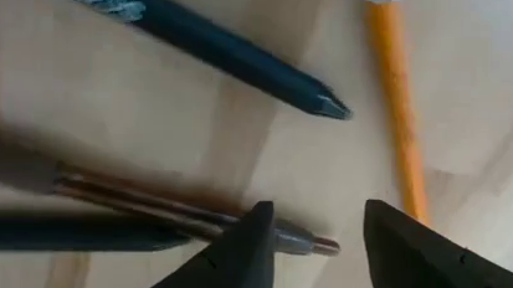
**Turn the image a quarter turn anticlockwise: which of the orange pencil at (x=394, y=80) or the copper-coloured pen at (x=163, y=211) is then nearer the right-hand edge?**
the copper-coloured pen

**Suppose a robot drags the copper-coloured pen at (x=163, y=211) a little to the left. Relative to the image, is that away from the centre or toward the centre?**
away from the centre

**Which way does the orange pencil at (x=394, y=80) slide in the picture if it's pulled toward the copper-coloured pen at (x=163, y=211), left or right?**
left

